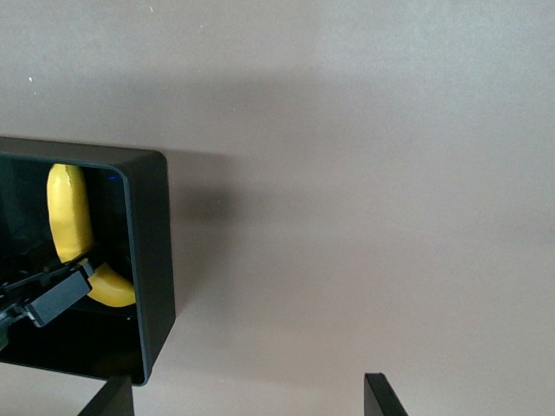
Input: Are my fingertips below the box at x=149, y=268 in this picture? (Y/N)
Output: Y
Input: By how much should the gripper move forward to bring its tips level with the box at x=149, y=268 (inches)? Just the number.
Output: 9
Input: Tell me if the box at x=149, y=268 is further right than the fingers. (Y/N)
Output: N
